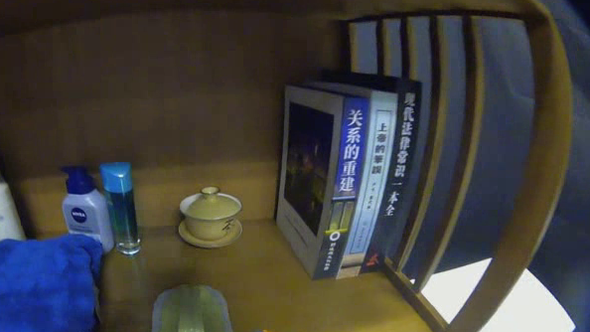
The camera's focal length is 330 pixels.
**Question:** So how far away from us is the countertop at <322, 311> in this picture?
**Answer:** 33.0 cm.

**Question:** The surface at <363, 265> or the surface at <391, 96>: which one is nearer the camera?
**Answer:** The surface at <391, 96>.

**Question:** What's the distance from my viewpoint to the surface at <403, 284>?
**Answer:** 36.9 cm.

